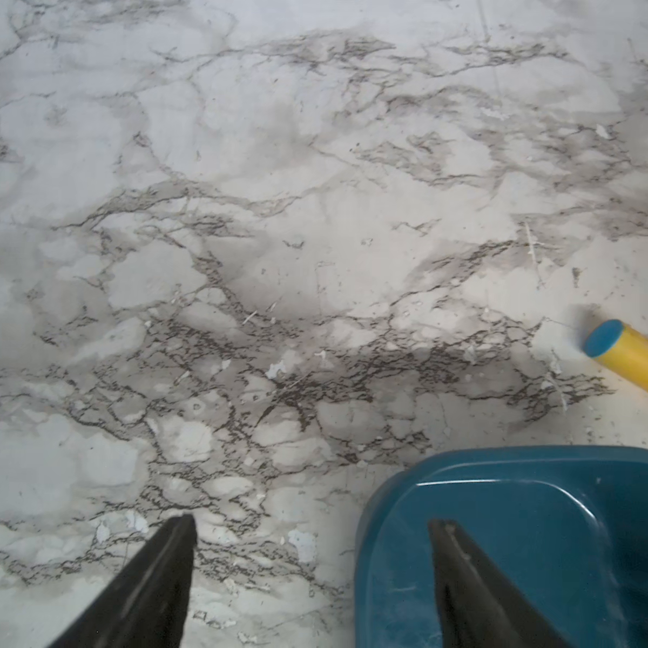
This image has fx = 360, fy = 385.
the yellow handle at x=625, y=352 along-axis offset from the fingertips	12 centimetres.
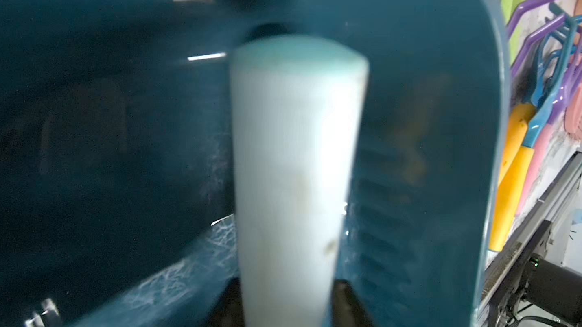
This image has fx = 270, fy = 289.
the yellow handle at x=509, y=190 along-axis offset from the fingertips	14 centimetres.
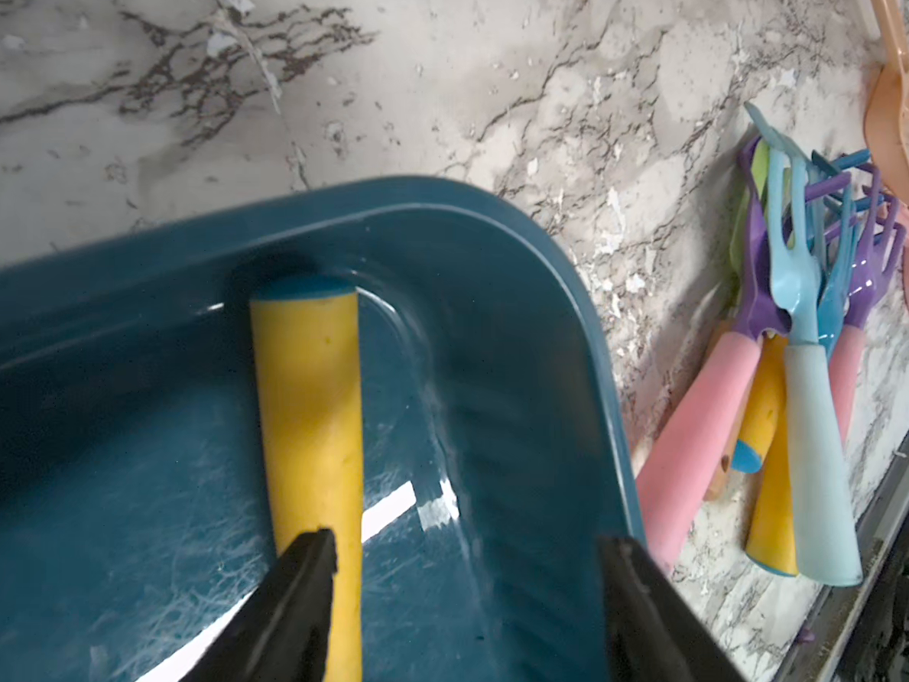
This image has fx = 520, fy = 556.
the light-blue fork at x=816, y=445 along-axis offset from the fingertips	12 centimetres.
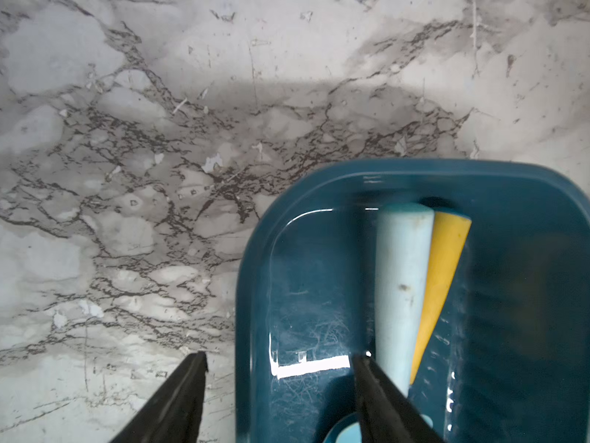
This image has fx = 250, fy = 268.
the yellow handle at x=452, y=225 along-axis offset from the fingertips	7 centimetres.
